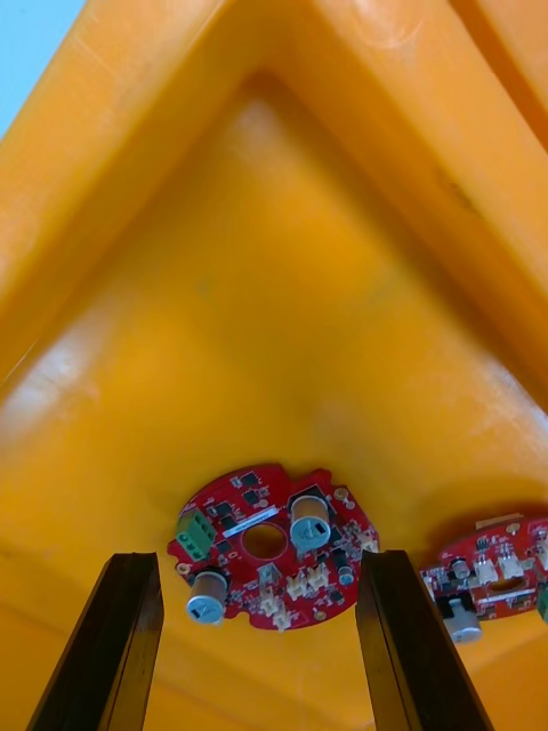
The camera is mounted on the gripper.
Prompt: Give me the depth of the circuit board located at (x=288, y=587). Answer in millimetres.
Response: The depth is 201 mm.

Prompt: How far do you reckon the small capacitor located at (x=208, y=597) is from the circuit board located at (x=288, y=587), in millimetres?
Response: I'd say 36 mm.

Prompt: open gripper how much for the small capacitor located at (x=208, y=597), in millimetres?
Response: Around 15 mm across.

